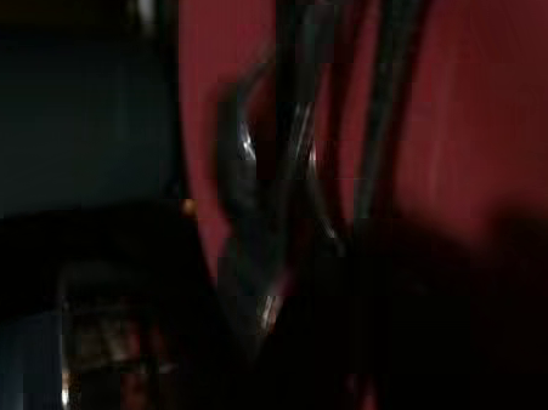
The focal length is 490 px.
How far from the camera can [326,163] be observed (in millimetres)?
115

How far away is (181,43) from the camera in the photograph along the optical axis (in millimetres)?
186

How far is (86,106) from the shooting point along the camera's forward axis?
0.275m

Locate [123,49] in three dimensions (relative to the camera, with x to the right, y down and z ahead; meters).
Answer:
(-0.089, -0.093, 0.295)

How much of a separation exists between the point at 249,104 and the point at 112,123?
0.571 feet

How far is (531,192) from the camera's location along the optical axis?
0.267 ft

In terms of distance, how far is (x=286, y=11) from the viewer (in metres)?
0.114

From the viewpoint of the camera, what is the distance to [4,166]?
266 mm

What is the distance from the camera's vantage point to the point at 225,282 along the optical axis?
15.1cm

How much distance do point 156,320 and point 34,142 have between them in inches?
5.10

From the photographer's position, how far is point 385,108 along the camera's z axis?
95 mm

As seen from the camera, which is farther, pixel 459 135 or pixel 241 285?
pixel 241 285

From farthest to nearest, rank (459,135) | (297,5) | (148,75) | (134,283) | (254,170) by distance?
(148,75) → (134,283) → (254,170) → (297,5) → (459,135)

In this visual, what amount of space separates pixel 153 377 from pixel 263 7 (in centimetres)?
13.8

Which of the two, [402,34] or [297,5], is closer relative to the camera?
[402,34]

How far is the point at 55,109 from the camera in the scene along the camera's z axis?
0.882 ft

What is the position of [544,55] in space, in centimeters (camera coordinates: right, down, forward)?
(4.5, -2.5, 7.7)

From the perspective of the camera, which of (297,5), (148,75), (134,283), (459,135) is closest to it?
(459,135)

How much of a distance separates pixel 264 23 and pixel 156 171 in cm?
17.2

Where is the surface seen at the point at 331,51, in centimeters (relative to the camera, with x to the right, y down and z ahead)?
(1.3, -3.4, 10.8)

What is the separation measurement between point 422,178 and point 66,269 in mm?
189

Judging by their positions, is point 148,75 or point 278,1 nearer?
point 278,1

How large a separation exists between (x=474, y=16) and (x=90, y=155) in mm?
245
